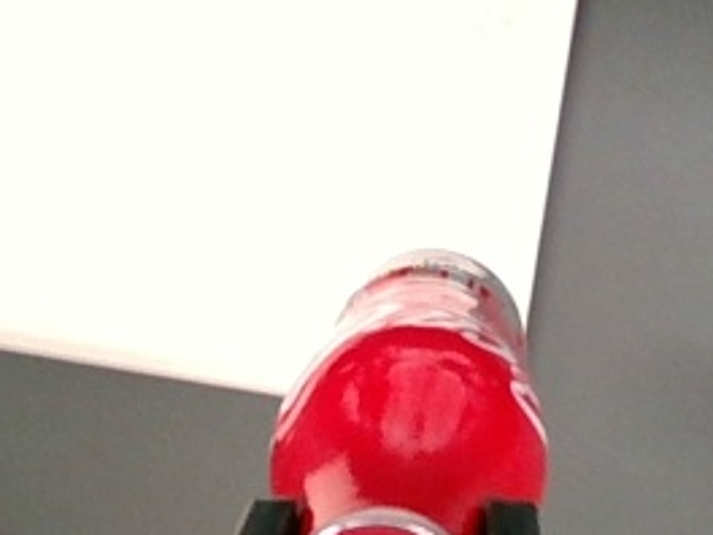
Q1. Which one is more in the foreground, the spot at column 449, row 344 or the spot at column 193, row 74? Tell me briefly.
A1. the spot at column 449, row 344

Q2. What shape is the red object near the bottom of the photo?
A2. It is rounded, like a cylinder that looks narrower towards its far end.

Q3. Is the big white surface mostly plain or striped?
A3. Plain

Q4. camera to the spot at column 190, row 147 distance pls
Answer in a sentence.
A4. It's roughly 57 centimetres from the lens.

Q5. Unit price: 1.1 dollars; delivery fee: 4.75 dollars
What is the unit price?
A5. The unit price is 1.1 dollars.

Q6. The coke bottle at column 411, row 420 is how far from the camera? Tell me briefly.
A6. Estimated at 16 centimetres.

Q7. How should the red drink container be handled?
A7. Grip gently and don't shake it

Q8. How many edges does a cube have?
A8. Twelve edges

